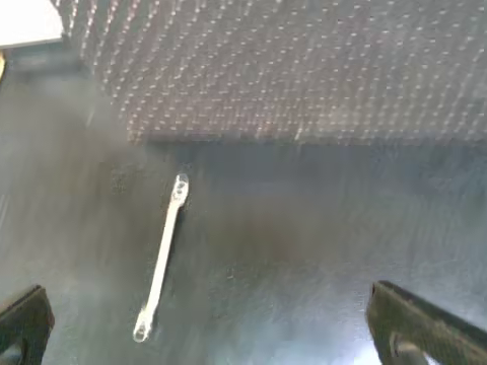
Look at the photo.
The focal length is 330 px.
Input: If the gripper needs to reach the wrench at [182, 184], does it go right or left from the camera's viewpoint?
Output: left
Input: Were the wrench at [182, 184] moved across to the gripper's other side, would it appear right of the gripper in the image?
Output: yes
